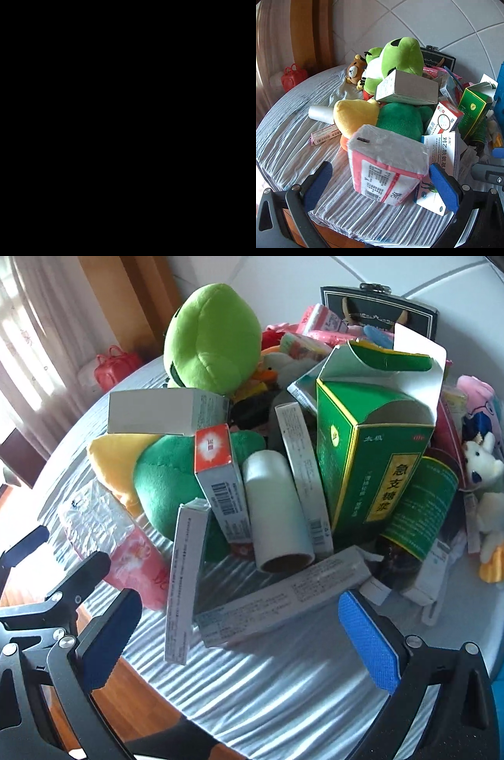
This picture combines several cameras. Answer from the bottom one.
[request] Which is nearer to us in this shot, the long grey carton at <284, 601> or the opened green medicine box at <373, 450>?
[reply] the opened green medicine box
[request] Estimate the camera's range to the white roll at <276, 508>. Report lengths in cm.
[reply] ~17.1 cm
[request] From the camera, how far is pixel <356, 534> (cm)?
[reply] ~19.7 cm
